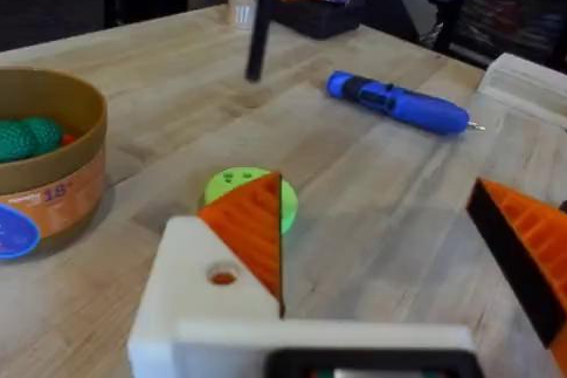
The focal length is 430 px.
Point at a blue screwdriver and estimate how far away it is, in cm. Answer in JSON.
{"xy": [423, 110], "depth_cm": 59.7}
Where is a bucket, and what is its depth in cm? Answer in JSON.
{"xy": [15, 207], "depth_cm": 28.7}
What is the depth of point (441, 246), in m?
0.427
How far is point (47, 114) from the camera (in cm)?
37.9
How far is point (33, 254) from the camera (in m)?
0.336
